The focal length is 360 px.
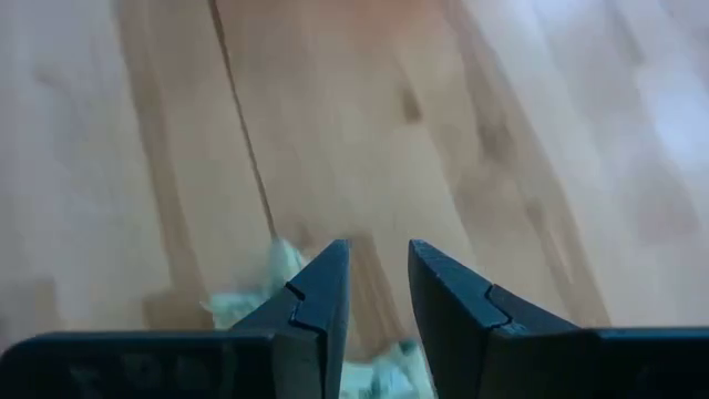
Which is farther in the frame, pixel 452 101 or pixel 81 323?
pixel 452 101

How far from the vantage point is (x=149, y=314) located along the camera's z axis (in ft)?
0.476

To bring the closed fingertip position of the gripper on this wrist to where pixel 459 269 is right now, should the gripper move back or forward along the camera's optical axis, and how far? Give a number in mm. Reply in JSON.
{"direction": "back", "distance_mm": 25}

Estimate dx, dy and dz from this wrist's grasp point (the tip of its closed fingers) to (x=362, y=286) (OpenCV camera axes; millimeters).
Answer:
(-6, 21, 50)

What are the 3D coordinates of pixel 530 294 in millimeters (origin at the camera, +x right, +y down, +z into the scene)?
(83, 45, 169)

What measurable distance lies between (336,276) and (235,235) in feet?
0.299

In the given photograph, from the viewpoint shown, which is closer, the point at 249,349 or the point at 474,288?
the point at 249,349

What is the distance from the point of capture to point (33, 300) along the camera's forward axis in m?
0.141

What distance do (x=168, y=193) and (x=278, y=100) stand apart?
6.5cm

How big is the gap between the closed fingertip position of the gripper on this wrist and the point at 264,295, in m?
0.068

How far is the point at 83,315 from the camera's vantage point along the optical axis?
142 mm

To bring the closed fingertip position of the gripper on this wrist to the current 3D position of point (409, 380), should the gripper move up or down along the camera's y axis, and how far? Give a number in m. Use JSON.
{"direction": "down", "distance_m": 0.057}

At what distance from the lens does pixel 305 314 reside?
0.205ft

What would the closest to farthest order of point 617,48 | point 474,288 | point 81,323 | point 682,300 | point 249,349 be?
point 249,349, point 474,288, point 81,323, point 682,300, point 617,48

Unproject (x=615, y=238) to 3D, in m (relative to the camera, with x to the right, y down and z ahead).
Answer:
(0.133, 0.021, 0.182)

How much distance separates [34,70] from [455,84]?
19.8 centimetres

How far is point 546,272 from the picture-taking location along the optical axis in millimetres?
173

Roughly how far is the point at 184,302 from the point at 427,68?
6.29 inches

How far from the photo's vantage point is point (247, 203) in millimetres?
160

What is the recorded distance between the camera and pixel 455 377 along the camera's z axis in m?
0.074

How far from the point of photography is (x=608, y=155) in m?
0.192

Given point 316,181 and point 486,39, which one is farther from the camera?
point 486,39

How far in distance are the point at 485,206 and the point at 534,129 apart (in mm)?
52

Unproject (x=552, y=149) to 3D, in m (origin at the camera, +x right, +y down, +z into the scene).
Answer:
(0.104, -0.026, 0.188)

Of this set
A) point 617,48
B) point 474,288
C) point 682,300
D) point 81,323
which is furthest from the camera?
point 617,48

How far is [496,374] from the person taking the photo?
0.192 feet
